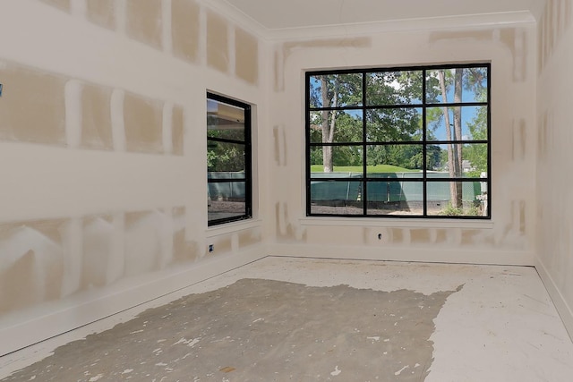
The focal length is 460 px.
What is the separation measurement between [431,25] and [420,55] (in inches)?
15.3

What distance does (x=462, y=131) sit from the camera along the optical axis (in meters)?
6.10

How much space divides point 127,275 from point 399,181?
386 cm

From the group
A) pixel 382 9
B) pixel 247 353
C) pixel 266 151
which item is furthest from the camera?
pixel 266 151

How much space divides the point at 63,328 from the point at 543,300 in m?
4.01

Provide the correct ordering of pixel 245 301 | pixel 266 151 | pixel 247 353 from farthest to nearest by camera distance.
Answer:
pixel 266 151
pixel 245 301
pixel 247 353

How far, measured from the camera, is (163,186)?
438 centimetres

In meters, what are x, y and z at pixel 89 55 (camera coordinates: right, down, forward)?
(-1.51, -1.04, 3.53)

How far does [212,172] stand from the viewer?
210 inches

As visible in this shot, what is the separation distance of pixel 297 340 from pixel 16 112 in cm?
239

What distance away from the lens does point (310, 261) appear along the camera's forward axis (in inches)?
243

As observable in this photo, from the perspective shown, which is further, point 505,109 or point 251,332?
point 505,109

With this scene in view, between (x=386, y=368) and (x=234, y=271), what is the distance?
306 cm

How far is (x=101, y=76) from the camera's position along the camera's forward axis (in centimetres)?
365

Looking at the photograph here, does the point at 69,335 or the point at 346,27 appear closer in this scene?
the point at 69,335

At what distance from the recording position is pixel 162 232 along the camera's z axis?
436 centimetres

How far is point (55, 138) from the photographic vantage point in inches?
127

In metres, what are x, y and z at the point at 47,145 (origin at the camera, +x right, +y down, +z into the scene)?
(-1.65, -0.31, 3.17)

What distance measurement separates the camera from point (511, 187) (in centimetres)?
581

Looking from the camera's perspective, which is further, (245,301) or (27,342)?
(245,301)

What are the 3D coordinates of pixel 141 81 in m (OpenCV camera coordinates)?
(-1.29, -0.97, 4.08)

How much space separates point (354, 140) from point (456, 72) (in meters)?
1.60

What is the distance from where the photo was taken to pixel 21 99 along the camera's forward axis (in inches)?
118
